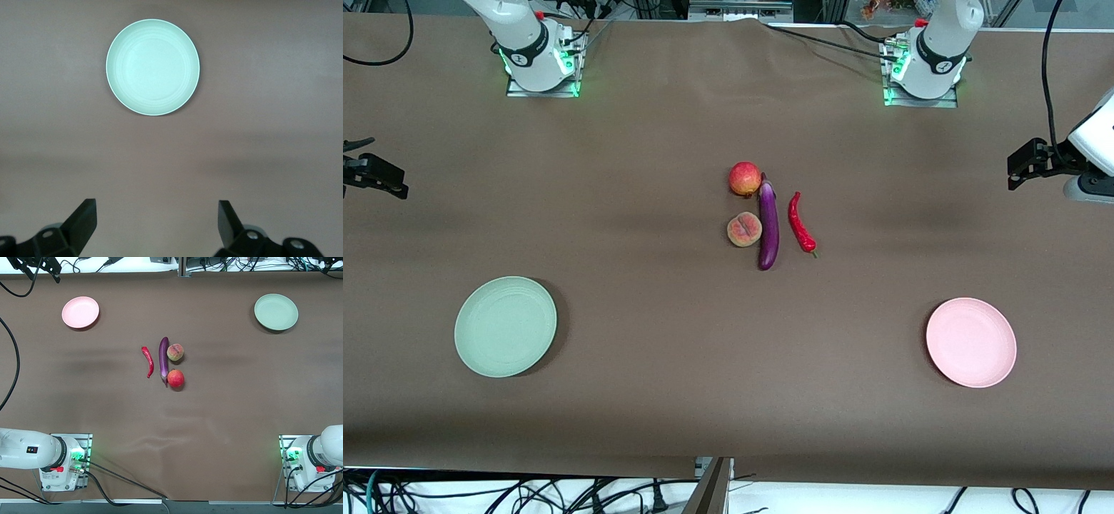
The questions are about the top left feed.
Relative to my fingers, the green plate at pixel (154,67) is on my left.
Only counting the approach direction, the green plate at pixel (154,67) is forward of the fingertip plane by 14.8 inches.
